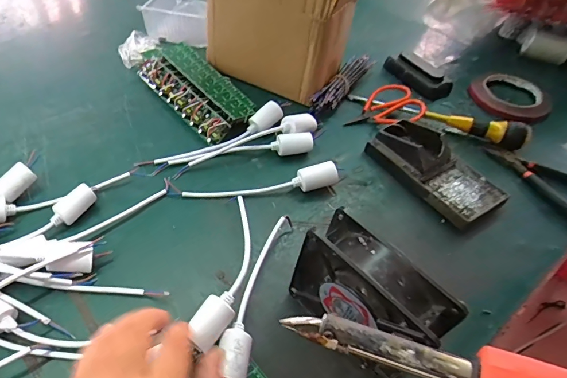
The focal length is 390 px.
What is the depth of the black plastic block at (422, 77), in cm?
62.3
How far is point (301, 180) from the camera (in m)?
0.456
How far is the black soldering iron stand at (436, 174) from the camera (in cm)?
48.7
